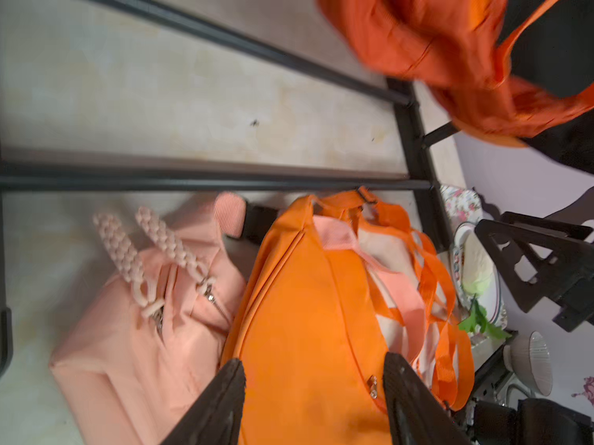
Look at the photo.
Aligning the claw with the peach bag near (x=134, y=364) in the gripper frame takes 11.3 cm to the left and 6.2 cm down.
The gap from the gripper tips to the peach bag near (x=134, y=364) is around 13.8 cm.
